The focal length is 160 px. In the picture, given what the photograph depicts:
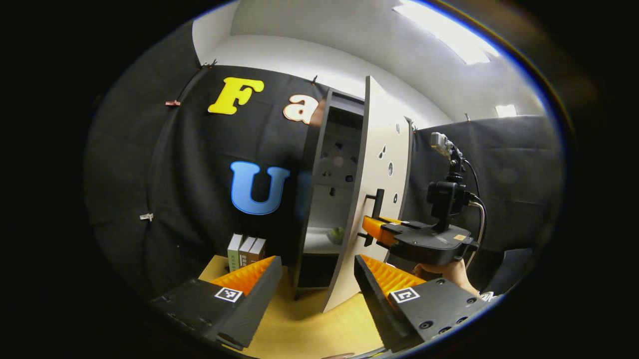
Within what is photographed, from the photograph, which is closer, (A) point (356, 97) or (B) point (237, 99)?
(A) point (356, 97)

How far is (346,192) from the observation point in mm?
822

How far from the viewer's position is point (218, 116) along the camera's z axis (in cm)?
70.0

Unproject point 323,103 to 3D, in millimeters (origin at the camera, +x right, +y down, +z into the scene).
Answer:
(21, -321, 516)

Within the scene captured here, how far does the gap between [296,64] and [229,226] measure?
1.352 m

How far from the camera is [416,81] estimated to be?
1.316 m

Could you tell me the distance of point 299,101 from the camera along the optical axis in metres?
0.895

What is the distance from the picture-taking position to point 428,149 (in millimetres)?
1095

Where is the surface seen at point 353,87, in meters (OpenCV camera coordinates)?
(0.299, -0.917, 1.112)

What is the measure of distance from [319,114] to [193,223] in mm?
870

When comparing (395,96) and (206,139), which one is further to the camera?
(395,96)

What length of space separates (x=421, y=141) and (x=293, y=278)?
147.0 cm

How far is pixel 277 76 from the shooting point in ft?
2.717

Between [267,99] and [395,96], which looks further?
[395,96]

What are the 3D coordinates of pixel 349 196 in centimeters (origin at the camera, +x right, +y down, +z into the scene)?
(16.7, 8.8, 82.6)

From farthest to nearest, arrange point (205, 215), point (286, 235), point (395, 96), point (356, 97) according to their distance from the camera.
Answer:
point (395, 96) > point (286, 235) > point (205, 215) > point (356, 97)

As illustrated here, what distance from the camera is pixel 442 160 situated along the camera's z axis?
942mm

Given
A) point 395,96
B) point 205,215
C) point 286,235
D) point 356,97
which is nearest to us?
point 356,97

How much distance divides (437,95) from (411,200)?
5.696 feet

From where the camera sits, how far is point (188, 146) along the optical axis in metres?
0.634

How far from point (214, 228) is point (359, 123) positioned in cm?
96.7

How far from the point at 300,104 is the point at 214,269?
117.1 centimetres

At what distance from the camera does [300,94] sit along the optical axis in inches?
35.41
